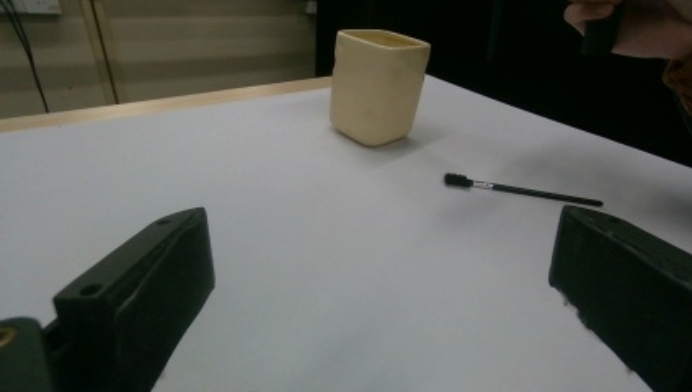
When the cream cup at <377, 87> and pixel <353, 221> are compared by distance to the camera, the closer is pixel <353, 221>.
A string stretched from the cream cup at <377, 87> to pixel <175, 75> would measure 139 centimetres.
In camera coordinates, pixel <513, 239> has a depth of 29 centimetres.
Of pixel <157, 23> and pixel <72, 211>, the shallower in depth is pixel <72, 211>.
Comparing pixel <260, 203> and pixel <175, 75>, the smaller distance from the camera belongs to pixel <260, 203>.
The depth of pixel <341, 227> is 28 centimetres.
